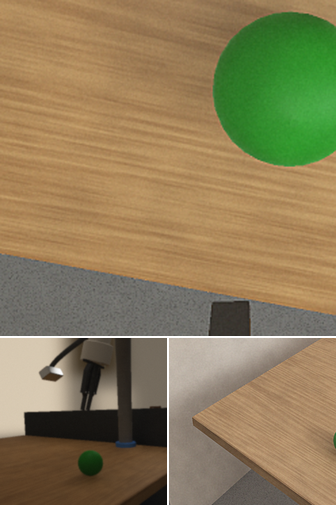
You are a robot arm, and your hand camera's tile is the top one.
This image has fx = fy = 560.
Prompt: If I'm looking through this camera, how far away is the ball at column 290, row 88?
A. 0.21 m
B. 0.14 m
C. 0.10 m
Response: A

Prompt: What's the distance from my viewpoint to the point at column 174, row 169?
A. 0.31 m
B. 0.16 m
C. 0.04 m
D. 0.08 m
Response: A

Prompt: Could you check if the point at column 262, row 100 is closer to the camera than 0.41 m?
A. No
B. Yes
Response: B

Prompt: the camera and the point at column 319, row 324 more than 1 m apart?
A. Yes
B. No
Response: A

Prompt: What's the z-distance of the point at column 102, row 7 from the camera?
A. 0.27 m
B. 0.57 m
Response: A

